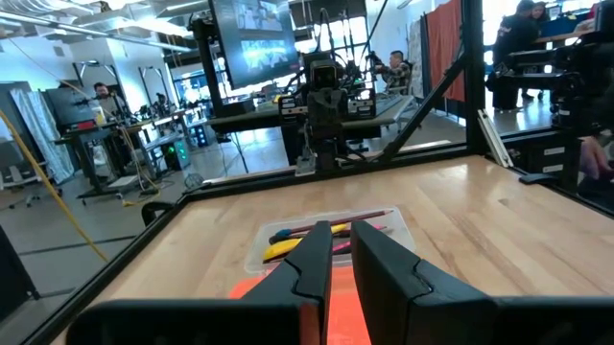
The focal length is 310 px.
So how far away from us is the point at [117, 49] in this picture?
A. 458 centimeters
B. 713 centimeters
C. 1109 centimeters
A. 458 centimeters

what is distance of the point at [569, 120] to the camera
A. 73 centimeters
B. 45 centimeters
A. 73 centimeters

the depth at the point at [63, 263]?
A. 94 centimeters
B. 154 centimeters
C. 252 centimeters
C. 252 centimeters

